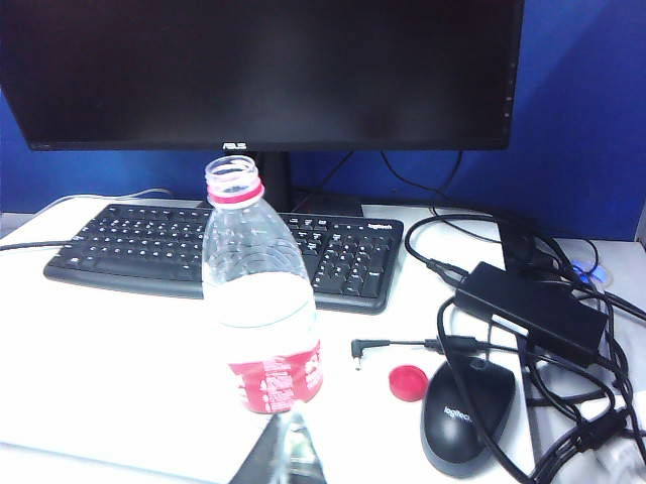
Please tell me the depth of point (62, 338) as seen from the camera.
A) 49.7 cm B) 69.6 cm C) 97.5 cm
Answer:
A)
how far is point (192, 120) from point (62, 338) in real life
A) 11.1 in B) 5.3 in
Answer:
A)
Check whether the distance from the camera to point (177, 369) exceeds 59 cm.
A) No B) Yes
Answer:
A)
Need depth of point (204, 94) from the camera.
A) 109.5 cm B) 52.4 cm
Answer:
B)
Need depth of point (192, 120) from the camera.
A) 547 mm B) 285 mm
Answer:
A)
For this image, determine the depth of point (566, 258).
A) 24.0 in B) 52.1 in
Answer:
A)
